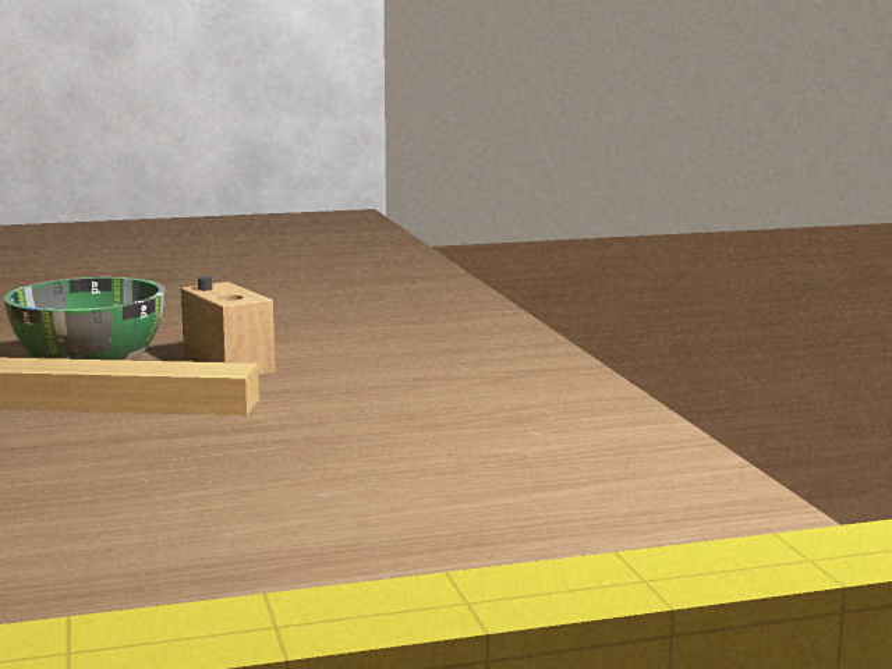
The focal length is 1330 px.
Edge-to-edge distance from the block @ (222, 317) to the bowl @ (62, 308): 10 millimeters
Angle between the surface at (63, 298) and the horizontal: 77°
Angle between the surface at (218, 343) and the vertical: 0°
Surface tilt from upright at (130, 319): 10°
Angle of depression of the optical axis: 14°
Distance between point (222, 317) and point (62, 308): 123 millimeters
